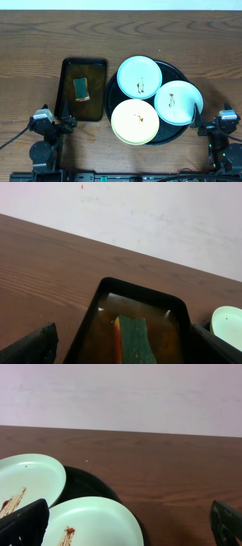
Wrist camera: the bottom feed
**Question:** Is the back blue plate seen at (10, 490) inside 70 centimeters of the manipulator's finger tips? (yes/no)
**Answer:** yes

